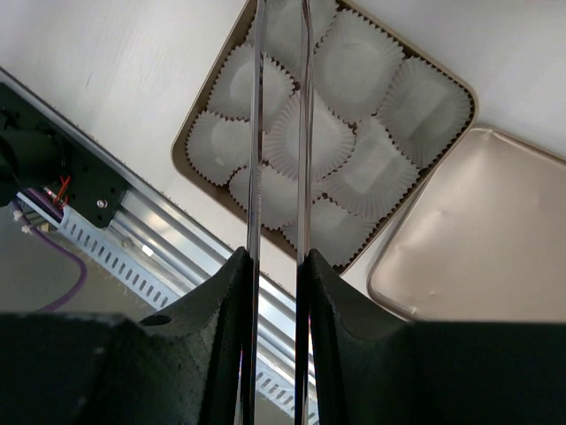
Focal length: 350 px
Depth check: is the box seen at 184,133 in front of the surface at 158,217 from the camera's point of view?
yes
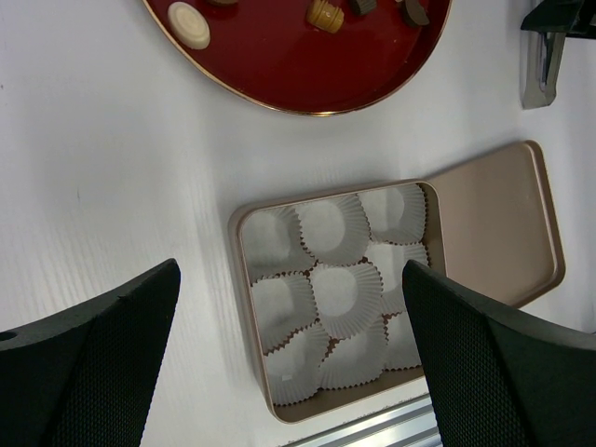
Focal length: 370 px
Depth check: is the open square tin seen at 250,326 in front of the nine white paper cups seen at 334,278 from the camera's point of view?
yes
